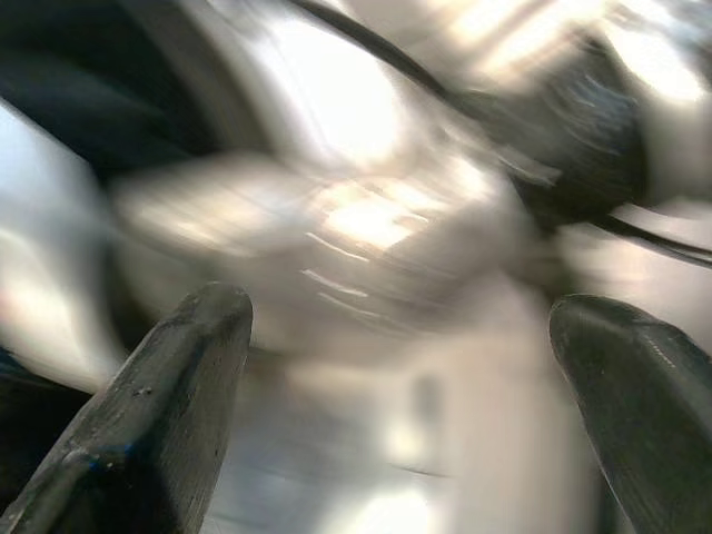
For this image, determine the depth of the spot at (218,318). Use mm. Roughly 78 mm.
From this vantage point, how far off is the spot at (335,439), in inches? Close to 10.3 in.
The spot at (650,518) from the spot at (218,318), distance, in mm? Roughly 75 mm in a straight line.
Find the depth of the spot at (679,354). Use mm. 67 mm or so.
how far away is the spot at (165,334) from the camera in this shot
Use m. The camera is 0.071 m from the spot at (165,334).
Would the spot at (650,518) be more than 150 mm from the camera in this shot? Nope
